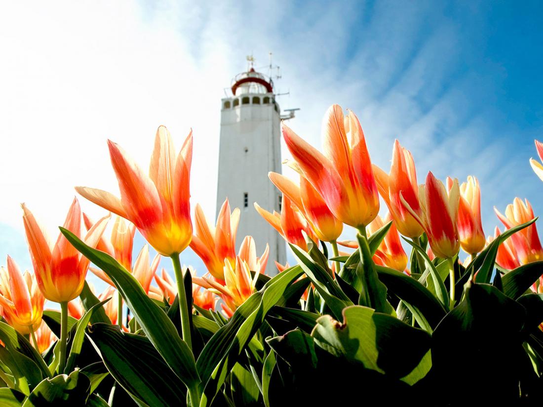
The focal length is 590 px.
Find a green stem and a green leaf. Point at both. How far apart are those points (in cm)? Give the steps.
Green stem: at (182, 300), depth ≈ 32.8 cm
Green leaf: at (145, 313), depth ≈ 31.3 cm
Offset across the image ≈ 1.8 cm
Depth offset = 32.8 - 31.3 = 1.5 cm
Straight-line distance = √(offset across the image² + depth offset²) = √(1.8² + 1.5²) = 2.3 cm
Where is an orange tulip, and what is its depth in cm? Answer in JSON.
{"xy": [152, 193], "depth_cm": 34.8}
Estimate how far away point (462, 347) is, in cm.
29.1
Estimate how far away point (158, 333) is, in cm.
31.0
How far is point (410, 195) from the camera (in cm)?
39.2
